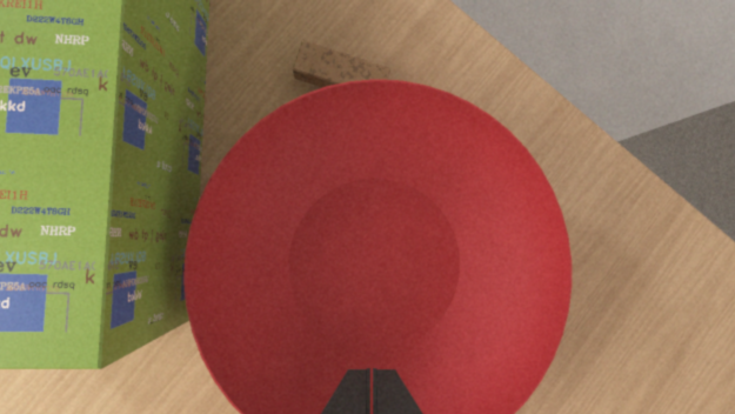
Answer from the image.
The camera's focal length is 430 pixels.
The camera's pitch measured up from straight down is 6 degrees.
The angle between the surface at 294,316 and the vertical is 61 degrees.
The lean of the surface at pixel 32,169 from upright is 90 degrees.
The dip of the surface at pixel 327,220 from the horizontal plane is 0 degrees.
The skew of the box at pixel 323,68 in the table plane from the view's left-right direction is 17 degrees.
